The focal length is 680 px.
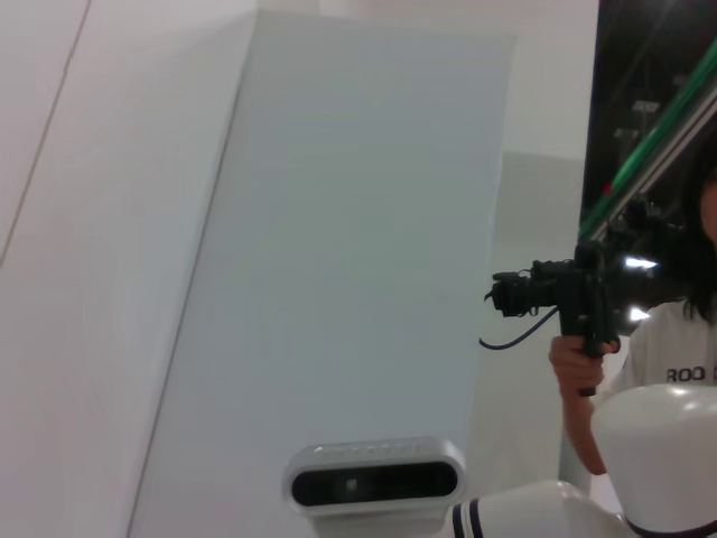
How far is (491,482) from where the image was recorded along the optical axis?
188.2 cm

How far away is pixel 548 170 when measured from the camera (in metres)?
2.173

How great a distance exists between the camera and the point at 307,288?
90.4cm

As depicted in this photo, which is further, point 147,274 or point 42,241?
point 147,274

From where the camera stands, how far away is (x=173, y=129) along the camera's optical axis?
798 millimetres

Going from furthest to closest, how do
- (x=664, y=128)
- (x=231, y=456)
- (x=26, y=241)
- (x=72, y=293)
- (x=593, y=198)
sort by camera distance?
(x=593, y=198), (x=664, y=128), (x=231, y=456), (x=72, y=293), (x=26, y=241)

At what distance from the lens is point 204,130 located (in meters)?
0.899

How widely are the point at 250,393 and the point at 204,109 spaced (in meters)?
0.372

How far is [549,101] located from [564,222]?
0.431m

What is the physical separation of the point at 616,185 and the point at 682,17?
1.316 meters

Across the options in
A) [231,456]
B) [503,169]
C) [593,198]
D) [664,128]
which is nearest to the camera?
[231,456]

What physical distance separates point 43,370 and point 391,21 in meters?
2.061

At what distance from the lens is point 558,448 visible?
1904mm

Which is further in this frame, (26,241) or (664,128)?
(664,128)

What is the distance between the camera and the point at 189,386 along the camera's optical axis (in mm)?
867

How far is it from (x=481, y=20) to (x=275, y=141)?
164.4 centimetres

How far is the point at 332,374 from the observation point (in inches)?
34.11

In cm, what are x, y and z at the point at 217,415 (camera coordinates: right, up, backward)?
(-16.6, -17.8, -85.4)

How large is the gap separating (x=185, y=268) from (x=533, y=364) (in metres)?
1.343

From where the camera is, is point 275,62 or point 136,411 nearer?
point 136,411

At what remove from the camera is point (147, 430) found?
2.750ft

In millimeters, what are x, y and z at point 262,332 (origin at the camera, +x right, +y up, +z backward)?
(-114, -78, -886)

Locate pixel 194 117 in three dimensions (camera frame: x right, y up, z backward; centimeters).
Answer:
(-19.5, 19.5, -85.7)
